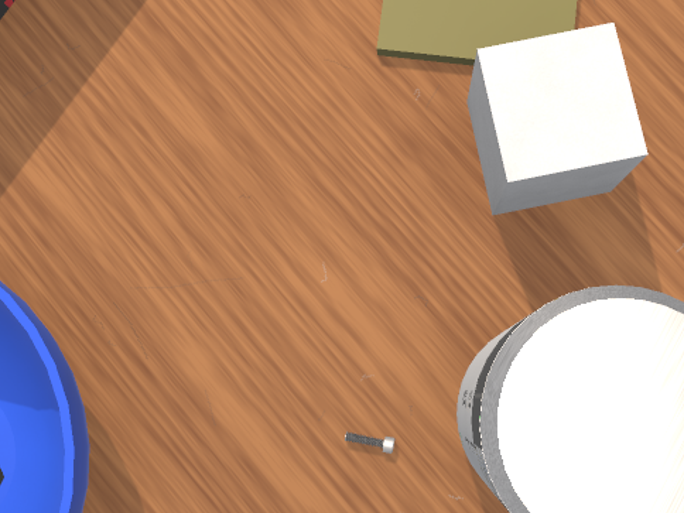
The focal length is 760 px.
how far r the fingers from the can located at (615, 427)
0.107 m
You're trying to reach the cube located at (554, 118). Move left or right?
right
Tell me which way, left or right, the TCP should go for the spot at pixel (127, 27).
left
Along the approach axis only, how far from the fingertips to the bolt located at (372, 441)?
0.136 m
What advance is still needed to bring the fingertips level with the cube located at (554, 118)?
0.181 m
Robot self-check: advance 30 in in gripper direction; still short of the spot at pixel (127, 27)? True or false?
false
